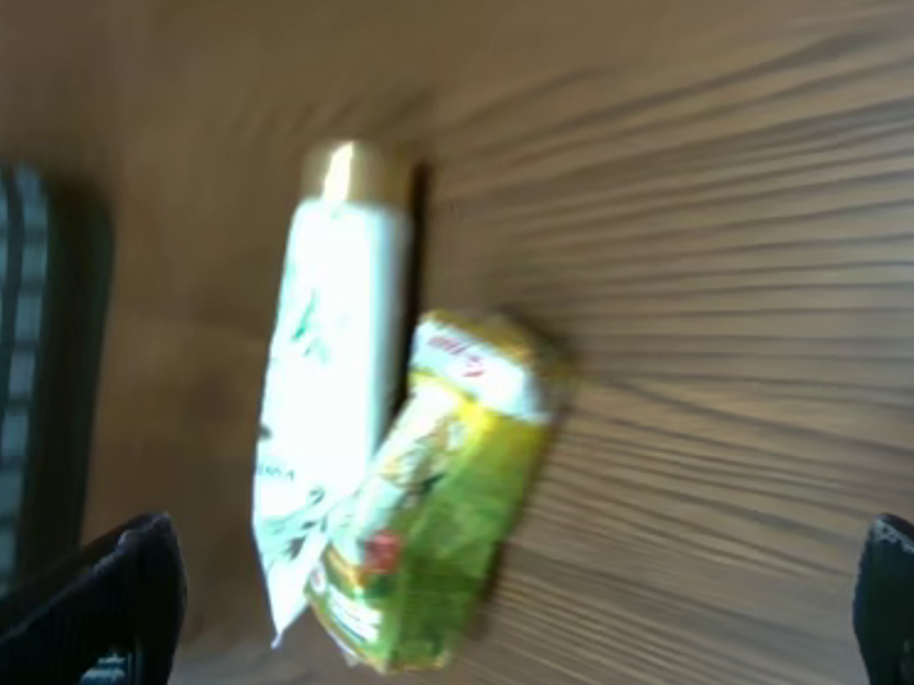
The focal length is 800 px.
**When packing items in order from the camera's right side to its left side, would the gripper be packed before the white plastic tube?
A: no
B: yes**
B: yes

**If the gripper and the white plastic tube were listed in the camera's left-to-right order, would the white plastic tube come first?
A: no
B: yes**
B: yes

